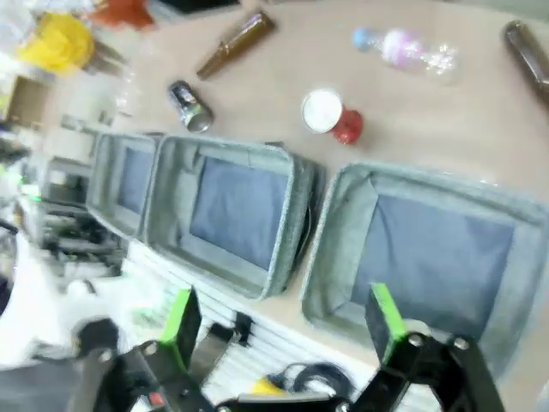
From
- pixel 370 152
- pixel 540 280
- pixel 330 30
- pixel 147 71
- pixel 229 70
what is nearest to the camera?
pixel 540 280

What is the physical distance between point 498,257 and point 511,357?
12.8cm

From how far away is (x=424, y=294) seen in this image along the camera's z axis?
37.5cm

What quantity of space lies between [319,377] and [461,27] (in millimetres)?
691

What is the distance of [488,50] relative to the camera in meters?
0.34

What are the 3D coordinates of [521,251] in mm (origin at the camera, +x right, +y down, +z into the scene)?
(307, 47, 300)

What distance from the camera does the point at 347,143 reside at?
17.68 inches

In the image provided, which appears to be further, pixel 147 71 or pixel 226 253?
pixel 147 71

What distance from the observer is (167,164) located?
21.87 inches

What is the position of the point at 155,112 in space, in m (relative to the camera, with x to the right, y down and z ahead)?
(-0.308, -0.258, 0.733)

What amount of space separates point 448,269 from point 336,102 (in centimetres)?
25.5

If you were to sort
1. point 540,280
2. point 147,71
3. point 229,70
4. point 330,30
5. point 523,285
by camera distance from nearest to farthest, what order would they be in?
1. point 540,280
2. point 523,285
3. point 330,30
4. point 229,70
5. point 147,71

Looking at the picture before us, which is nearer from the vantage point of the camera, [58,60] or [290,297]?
[290,297]

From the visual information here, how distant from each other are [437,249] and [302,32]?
1.468 ft

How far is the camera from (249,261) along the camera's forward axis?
0.53 metres

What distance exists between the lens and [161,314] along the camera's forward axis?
0.86 m

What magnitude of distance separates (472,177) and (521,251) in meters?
0.12

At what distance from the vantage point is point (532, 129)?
12.26 inches

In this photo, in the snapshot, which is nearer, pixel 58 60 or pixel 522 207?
pixel 522 207

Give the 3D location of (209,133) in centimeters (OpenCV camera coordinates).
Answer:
(-13.5, -16.5, 61.9)

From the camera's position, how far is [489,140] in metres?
0.35

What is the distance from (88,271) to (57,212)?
1.644ft

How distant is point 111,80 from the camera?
1924 mm
